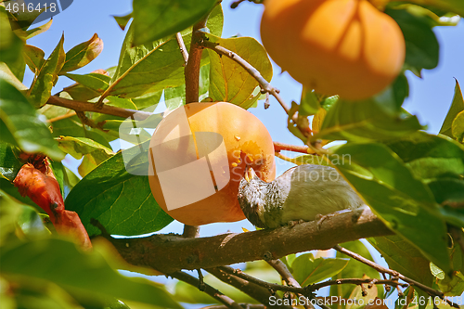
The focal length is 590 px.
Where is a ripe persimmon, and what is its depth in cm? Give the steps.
Pixel: (207, 160)
Edges: (162, 208), (251, 114)
Size in the image = √((251 - 162)² + (208 - 114)²) = 129 px
Actual size ≈ 8.2 cm
Distance from the camera = focal length × actual size / size in the image = 590 × 8.2 / 129 = 37.5 cm
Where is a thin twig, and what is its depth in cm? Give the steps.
Pixel: (306, 289)
Edges: (219, 268), (405, 287)
Size in the image = √((405 - 219)² + (287 - 268)²) = 187 px
Actual size ≈ 12.3 cm
Distance from the camera = focal length × actual size / size in the image = 590 × 12.3 / 187 = 38.8 cm
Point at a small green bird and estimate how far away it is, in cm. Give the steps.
Pixel: (295, 196)
Edges: (238, 201), (354, 190)
Size in the image = √((354 - 238)² + (201 - 190)²) = 117 px
Actual size ≈ 7.3 cm
Distance from the camera = focal length × actual size / size in the image = 590 × 7.3 / 117 = 36.8 cm
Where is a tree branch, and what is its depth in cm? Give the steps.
Pixel: (245, 244)
Edges: (122, 255), (390, 230)
Size in the image = √((390 - 122)² + (255 - 230)²) = 269 px
Actual size ≈ 17.2 cm
Distance from the camera = focal length × actual size / size in the image = 590 × 17.2 / 269 = 37.7 cm
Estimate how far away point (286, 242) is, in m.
0.353
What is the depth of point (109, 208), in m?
0.463
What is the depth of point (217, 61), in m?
0.420
